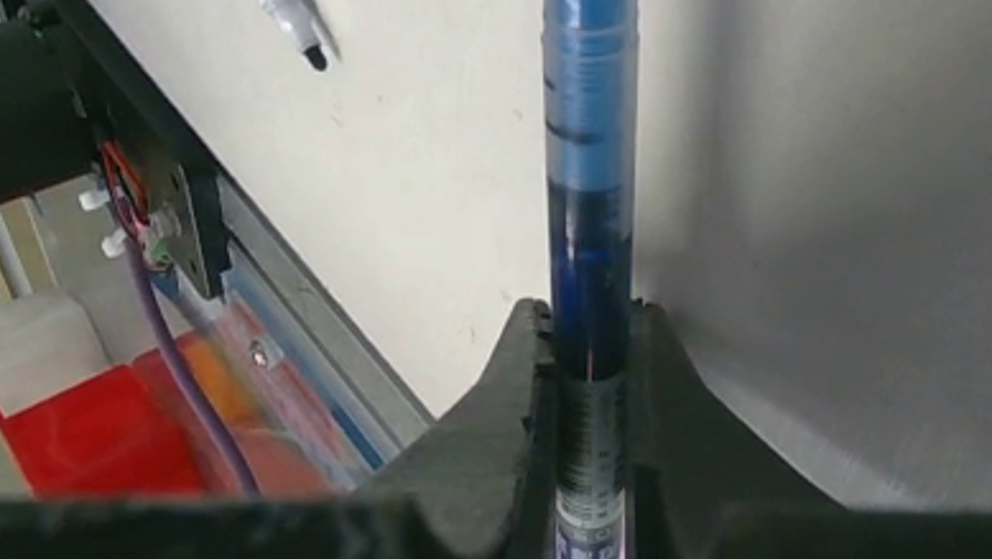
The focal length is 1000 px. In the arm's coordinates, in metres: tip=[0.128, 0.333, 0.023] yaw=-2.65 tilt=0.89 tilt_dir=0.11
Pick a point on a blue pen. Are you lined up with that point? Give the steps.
Blue pen: at (590, 3)
Going straight down, the gripper lands at: (631, 302)
Error right in the image ≈ 0.020 m (measured in the arm's xy plane; from this camera angle, the point appears left of the landing spot)
Error up in the image ≈ 0.062 m
Image right, in the arm's axes = (cos(yaw), sin(yaw)) = (cos(-2.65), sin(-2.65)) = (-0.882, -0.472)
Image up, in the arm's axes = (-sin(yaw), cos(yaw)) = (0.472, -0.882)
Move = error right · image right + error up · image up = 0.020 · (-0.882, -0.472) + 0.062 · (0.472, -0.882) = (0.012, -0.064) m
Target = tip + move = (0.128, 0.333) + (0.012, -0.064) = (0.140, 0.269) m
Distance to move = √(0.012² + (-0.064)²) = 0.065 m
Lined up (within 0.02 m)? 0.065 ≥ 0.02, so no
